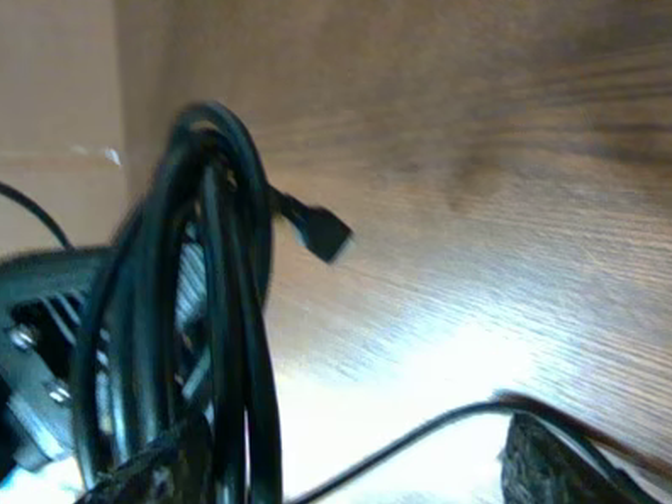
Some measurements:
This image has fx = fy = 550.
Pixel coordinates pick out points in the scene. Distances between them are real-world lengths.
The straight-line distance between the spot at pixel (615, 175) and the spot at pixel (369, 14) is 6.7 inches.
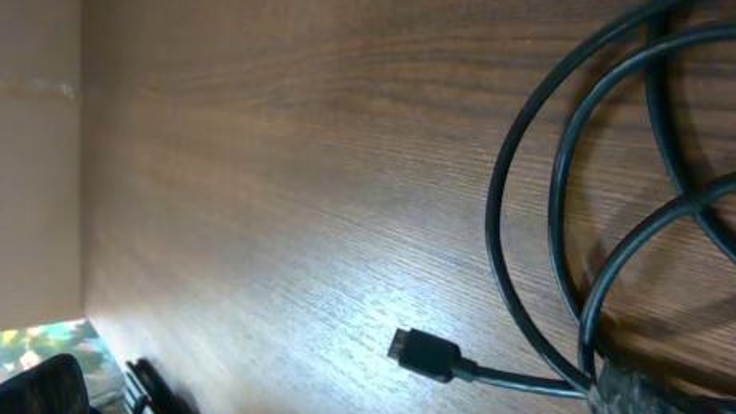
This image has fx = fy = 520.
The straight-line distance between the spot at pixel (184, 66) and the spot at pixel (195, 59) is 1.1 inches.
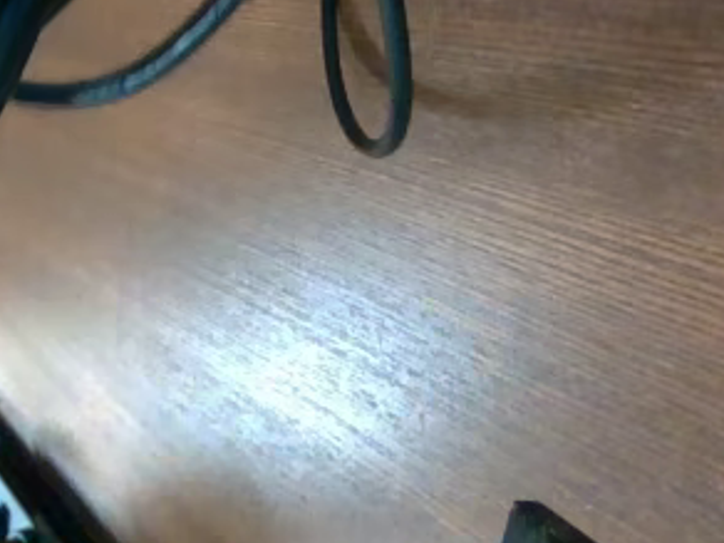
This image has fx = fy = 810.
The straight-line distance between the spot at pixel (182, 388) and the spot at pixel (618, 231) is 9.1 inches.
